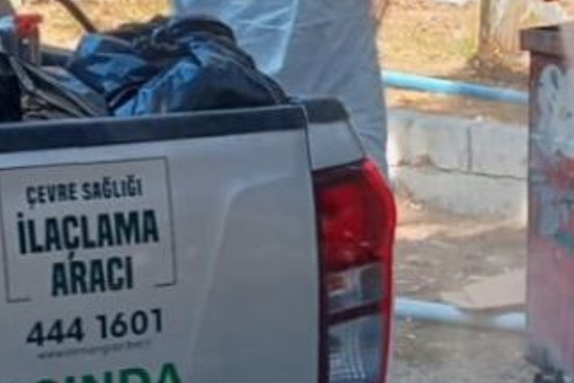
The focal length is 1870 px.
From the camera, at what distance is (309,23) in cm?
540

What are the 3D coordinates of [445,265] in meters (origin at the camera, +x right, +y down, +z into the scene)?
(0.69, 0.32, 8.07)

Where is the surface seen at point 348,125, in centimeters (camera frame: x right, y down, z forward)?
(11, -12, 332)

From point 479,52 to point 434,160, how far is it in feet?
5.40

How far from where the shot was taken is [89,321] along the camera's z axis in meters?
3.05

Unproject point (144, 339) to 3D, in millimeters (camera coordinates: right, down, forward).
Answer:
(-233, 243, 3098)

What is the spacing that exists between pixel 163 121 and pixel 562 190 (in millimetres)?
2639

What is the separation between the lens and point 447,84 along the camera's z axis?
9462 mm

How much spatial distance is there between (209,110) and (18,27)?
0.90 m

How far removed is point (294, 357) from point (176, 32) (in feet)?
3.33

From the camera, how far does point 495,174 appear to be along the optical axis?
880cm

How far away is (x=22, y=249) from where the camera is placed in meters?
2.99

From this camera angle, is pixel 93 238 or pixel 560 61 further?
pixel 560 61

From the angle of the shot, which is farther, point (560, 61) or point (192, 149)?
point (560, 61)

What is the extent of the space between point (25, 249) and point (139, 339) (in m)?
0.25

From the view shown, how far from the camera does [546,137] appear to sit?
221 inches

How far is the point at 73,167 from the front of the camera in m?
3.03

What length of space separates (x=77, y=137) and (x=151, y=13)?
10.2 metres

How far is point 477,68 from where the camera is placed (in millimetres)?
10514

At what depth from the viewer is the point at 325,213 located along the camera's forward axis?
3.23 meters
